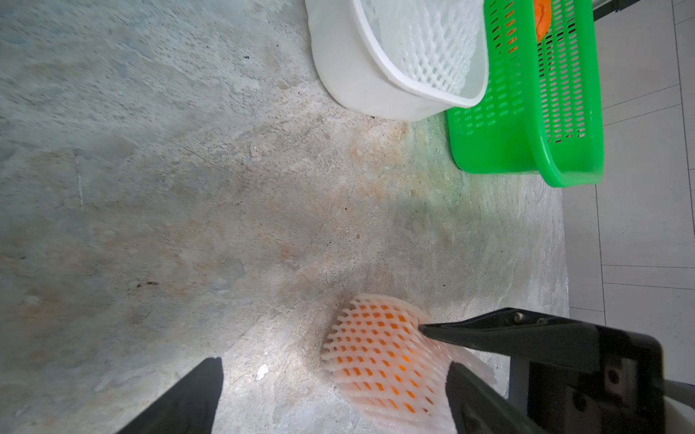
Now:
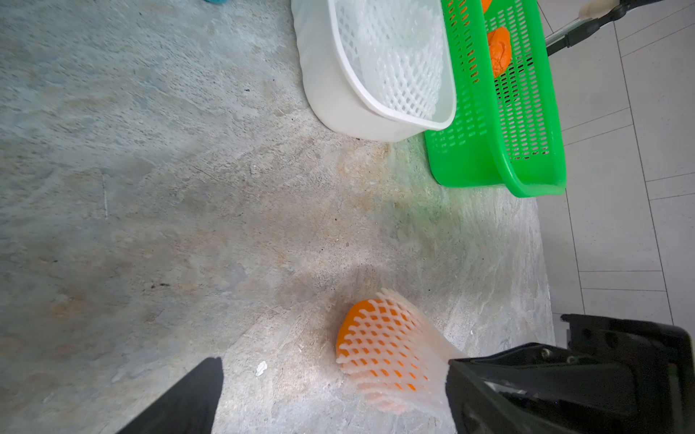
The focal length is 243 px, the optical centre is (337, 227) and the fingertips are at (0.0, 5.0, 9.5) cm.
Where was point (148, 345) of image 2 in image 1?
[136, 350]
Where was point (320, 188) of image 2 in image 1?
[330, 174]
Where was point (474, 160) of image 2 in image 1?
[502, 143]
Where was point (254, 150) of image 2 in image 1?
[254, 129]
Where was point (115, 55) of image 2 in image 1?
[86, 10]
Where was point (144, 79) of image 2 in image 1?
[122, 40]
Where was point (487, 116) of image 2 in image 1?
[525, 91]
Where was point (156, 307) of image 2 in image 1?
[143, 309]
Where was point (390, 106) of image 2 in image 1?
[413, 77]
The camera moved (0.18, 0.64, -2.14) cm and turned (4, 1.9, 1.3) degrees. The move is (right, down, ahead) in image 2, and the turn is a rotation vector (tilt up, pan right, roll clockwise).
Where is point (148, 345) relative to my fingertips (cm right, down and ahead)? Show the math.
Same point in image 1: (136, 350)
Lens distortion: small
With the camera's turn undone = (136, 350) rotated by (-4, -1.9, -1.3) degrees = (117, 381)
Parallax in y = 381 − 345 = 36 px
Pixels from centre = 381 − 227 = 154 px
Depth = (focal length × move down − pixels from centre × move ahead) / parallax = (243 × 0.64 − 154 × (-2.14)) / 36 = (155.52 − (-329.56)) / 36 = 485.08 / 36 = 13.5 cm
Right of the camera ≈ -10.5 cm
Down from the camera ≈ 6.1 cm
From the fingertips = (right, down, depth) − fingertips = (-10.5, 6.1, 13.5) − (0.0, 5.0, 9.5) = (-10.5, 1.1, 4.0) cm
If I closed now, would that point be between the fingertips? no
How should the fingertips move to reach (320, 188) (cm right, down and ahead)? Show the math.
Same point in image 1: (330, 174)
Lens distortion: small
With the camera's turn undone = (330, 174) rotated by (-4, -1.9, -1.3) degrees = (321, 192)
Parallax in y = 192 − 188 = 4 px, too small to triangulate
Depth by eye ≈ 21.4 cm
Right of the camera ≈ -1.5 cm
Down from the camera ≈ -3.2 cm
From the fingertips = (right, down, depth) − fingertips = (-1.5, -3.2, 21.4) − (0.0, 5.0, 9.5) = (-1.5, -8.2, 11.9) cm
If I closed now, would that point be between the fingertips? no
